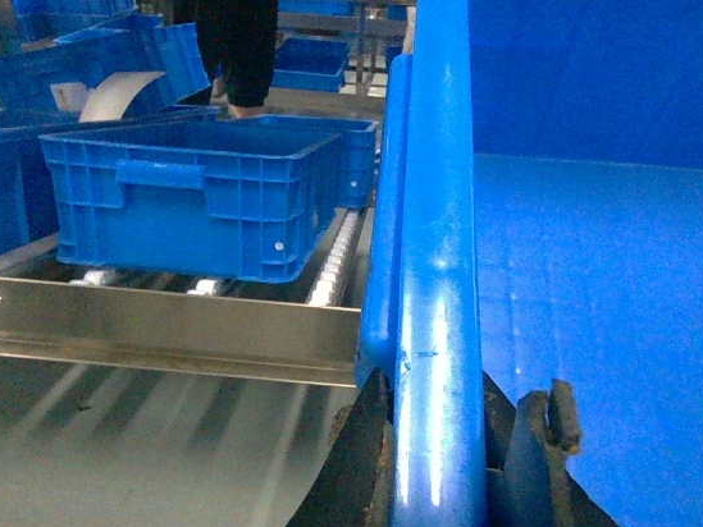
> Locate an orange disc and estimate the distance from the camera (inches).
I don't see the orange disc anywhere in the frame.
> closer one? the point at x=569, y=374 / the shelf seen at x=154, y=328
the point at x=569, y=374
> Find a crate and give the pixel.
x=200, y=200
